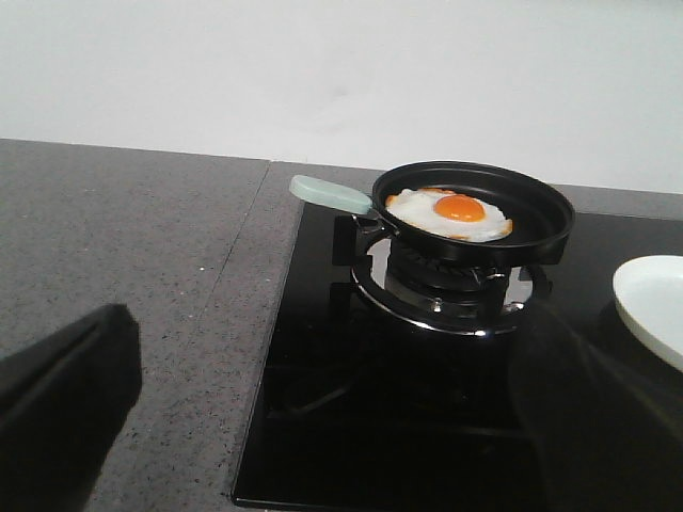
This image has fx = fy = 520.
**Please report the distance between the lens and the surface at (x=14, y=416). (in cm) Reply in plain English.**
Depth: 6.5 cm.

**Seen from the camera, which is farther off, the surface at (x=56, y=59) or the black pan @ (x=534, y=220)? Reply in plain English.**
The surface at (x=56, y=59) is the more distant one.

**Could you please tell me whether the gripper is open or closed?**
It is open.

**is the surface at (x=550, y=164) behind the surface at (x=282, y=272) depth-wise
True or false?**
True.

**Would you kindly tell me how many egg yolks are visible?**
There is one egg yolk visible.

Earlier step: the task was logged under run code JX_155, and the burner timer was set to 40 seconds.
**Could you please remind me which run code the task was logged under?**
Run code JX_155

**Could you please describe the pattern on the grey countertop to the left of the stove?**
The countertop has a fine, speckled pattern.

